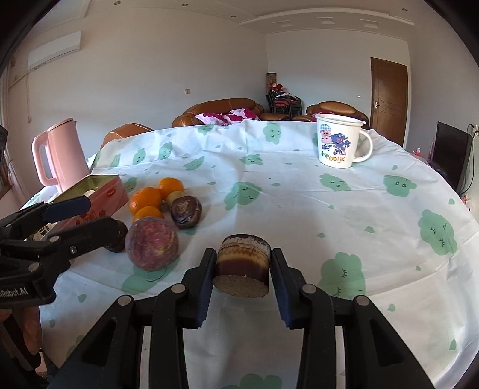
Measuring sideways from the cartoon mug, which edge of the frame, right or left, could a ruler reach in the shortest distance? right
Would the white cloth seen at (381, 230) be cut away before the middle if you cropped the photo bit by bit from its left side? no
